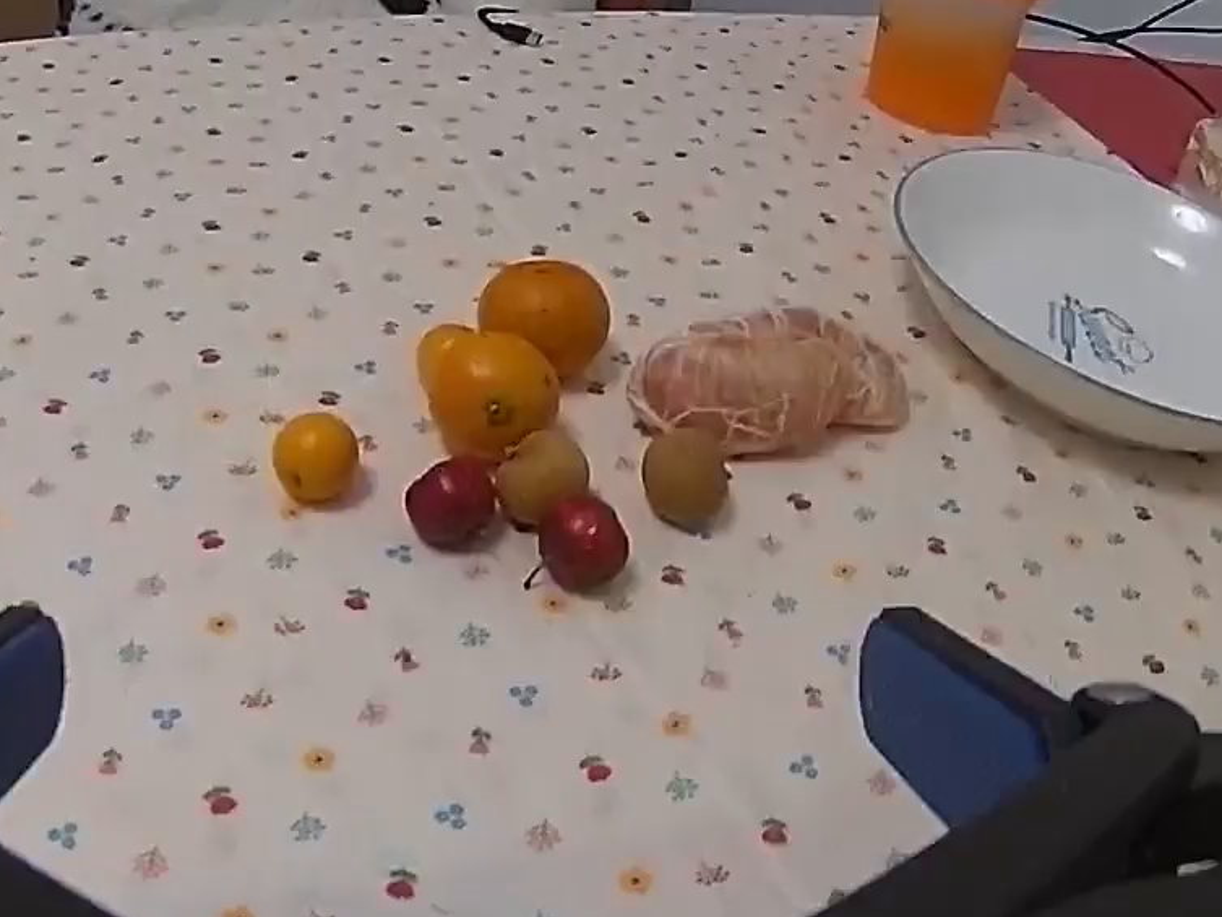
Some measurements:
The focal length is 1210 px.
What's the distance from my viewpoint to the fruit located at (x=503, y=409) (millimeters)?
350
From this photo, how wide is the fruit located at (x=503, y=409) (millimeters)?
38
